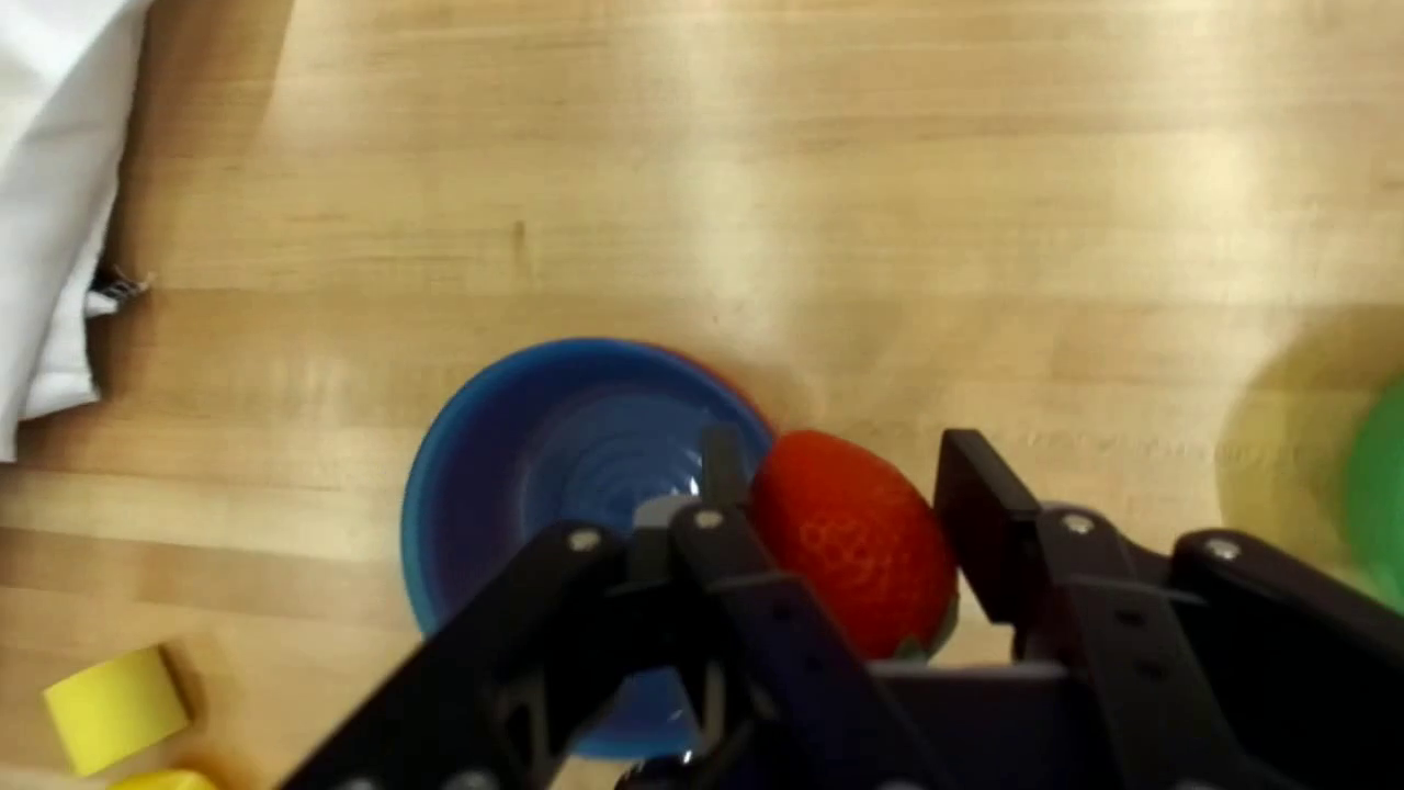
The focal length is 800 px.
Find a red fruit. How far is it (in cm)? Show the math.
Position in the image: (861, 543)
Opposite edges: (773, 443), (947, 639)
Span in pixels = sqrt((947 - 773)^2 + (639 - 443)^2) = 262 px
Real span ≈ 5.1 cm
Depth = focal length * real span / span in pixels = 800 * 5.1 / 262 = 15.6 cm
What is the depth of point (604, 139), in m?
0.282
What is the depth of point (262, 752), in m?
0.324
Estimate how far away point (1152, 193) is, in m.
0.244
